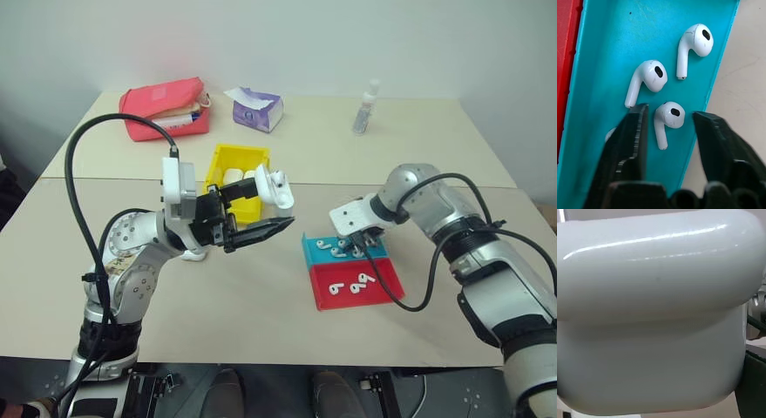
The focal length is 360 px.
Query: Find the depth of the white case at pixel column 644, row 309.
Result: 2.9 inches
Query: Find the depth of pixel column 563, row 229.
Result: 2.9 inches
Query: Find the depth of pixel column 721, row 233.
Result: 2.9 inches
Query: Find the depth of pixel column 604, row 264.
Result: 2.8 inches
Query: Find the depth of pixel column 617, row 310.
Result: 2.9 inches
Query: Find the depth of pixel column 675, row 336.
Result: 3.3 inches
